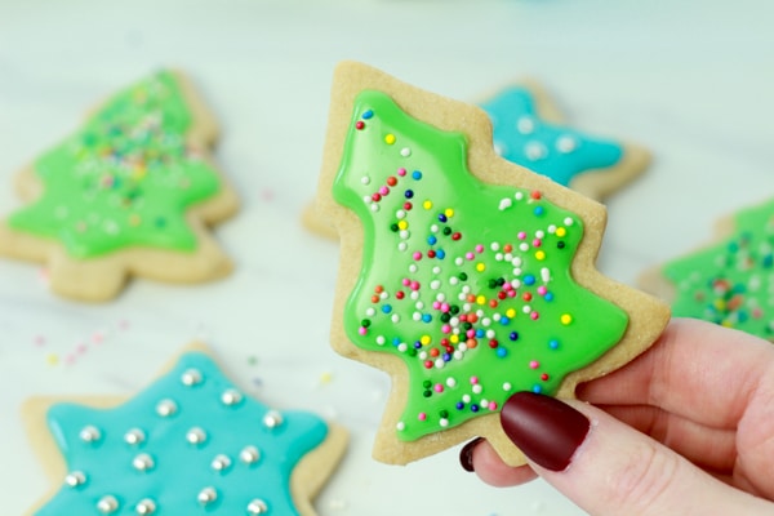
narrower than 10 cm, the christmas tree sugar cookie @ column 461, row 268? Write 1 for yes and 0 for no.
1
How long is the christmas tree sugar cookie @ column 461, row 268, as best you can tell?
8.0 cm
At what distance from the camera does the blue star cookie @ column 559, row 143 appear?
37.4 cm
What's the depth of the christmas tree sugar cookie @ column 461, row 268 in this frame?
26.3 cm
